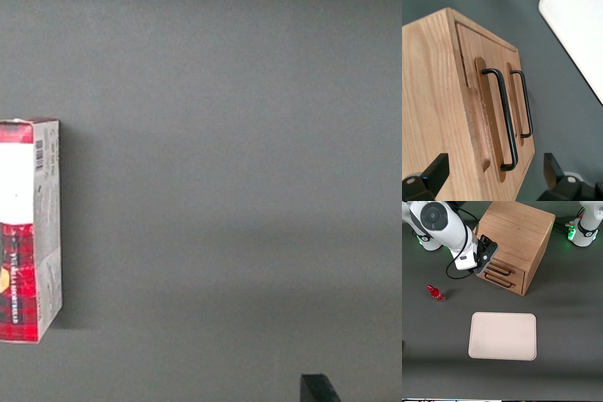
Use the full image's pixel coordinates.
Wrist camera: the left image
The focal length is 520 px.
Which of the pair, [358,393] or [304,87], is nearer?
[304,87]

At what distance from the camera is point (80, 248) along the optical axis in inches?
21.40

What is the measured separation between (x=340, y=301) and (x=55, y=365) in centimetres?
32.2

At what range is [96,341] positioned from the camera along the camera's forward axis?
0.560 meters

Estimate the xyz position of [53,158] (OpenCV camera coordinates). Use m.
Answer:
(-0.143, -0.040, 0.496)

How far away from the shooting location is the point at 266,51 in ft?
1.694

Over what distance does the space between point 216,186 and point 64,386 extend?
0.923ft

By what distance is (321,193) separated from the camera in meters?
0.543

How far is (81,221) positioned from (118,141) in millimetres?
92

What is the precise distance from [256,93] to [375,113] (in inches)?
4.88

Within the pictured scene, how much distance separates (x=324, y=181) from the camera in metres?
0.541

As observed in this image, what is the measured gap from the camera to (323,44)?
51.7 centimetres

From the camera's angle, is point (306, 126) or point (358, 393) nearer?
point (306, 126)

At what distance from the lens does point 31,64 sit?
507mm

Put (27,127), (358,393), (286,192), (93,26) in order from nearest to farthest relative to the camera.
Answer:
(27,127) → (93,26) → (286,192) → (358,393)

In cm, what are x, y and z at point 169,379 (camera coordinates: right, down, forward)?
(-3.5, 20.1, 57.1)

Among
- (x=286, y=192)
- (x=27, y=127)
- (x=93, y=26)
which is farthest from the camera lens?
(x=286, y=192)

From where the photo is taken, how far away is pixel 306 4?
51.0 centimetres

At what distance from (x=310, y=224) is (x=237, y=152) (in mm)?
109

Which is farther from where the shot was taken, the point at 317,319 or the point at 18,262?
the point at 317,319

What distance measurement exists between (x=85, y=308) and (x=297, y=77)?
1.075 ft

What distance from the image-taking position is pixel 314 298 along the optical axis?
1.847ft

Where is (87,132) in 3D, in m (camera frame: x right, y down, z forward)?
(-0.116, -0.069, 0.522)
